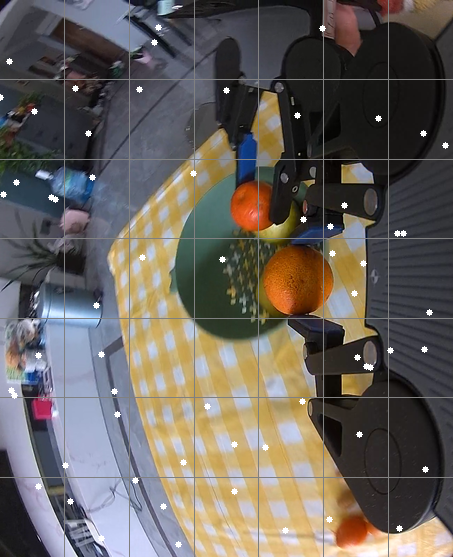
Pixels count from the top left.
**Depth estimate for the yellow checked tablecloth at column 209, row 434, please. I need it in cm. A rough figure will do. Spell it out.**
thirty-five centimetres

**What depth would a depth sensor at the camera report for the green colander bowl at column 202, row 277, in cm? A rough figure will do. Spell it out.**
thirty-five centimetres

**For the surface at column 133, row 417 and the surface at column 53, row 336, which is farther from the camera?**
the surface at column 53, row 336

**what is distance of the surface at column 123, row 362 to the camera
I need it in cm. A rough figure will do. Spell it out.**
one hundred twenty-six centimetres

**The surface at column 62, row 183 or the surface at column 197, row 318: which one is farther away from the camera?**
the surface at column 62, row 183

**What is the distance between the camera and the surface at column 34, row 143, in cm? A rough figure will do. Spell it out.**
one hundred seventy-two centimetres

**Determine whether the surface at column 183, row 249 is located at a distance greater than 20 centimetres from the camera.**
yes

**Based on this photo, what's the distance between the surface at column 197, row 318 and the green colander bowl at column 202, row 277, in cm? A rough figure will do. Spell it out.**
seven centimetres

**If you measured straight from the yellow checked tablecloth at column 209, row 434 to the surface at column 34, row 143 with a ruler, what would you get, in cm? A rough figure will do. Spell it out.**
two hundred eighty centimetres

